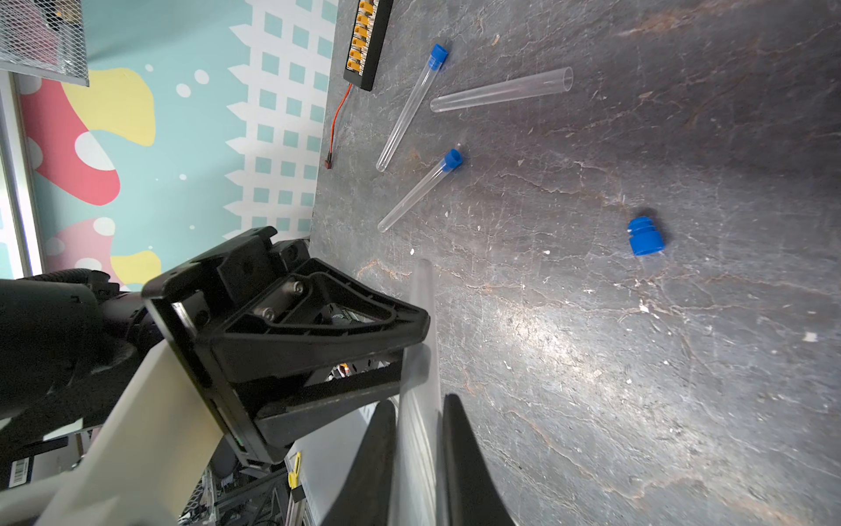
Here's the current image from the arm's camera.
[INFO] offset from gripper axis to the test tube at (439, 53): 2.4 cm to the right and 12.7 cm up
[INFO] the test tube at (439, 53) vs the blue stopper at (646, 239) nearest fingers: The blue stopper
